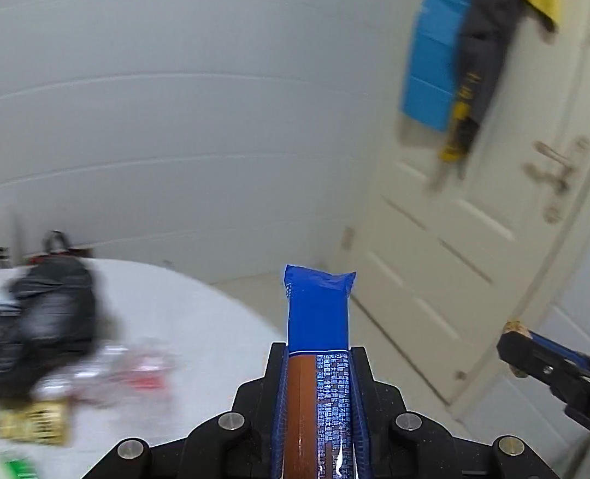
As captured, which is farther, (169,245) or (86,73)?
(169,245)

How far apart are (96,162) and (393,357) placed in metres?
1.246

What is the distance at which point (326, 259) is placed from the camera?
1.252 meters

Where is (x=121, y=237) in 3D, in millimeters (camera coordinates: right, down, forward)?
(-558, -12, 983)

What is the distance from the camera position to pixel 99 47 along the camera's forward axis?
68.9cm

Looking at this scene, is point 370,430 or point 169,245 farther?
point 169,245

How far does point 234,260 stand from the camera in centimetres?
114.1

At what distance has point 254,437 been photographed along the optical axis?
6.9cm

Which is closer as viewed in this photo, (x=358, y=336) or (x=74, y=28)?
(x=74, y=28)

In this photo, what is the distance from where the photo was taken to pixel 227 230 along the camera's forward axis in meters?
1.078

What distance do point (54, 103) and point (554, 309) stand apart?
1.551 metres

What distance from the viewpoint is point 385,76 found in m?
0.941

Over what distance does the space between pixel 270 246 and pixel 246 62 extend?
60.9 cm

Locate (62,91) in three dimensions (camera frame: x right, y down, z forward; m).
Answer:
(-0.656, -0.421, 0.711)

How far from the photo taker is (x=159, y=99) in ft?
2.682

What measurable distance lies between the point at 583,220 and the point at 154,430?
1.011 m

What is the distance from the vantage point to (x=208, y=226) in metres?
1.051
